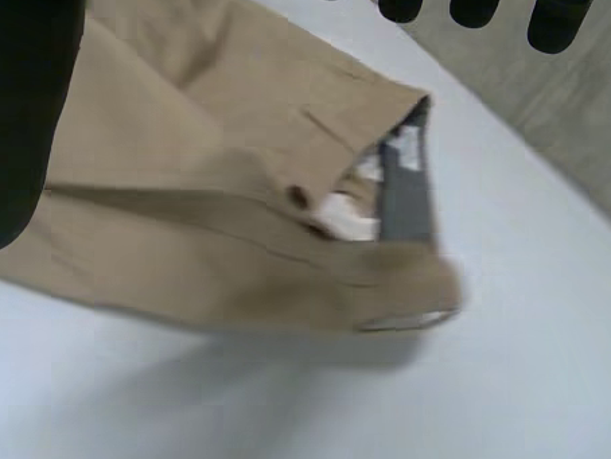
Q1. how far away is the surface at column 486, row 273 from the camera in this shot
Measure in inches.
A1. ~16.7 in

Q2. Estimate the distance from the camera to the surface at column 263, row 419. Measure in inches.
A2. ~10.5 in

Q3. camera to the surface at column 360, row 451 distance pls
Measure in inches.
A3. ~11.0 in

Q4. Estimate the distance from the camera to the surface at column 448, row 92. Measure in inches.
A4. ~26.1 in

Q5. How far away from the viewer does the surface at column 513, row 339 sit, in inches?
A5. ~15.1 in

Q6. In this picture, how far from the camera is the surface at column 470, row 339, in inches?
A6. ~14.3 in

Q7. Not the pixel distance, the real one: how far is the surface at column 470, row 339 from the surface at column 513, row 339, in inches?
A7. ~1.6 in

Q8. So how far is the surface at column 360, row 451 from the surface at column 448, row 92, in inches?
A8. ~19.9 in

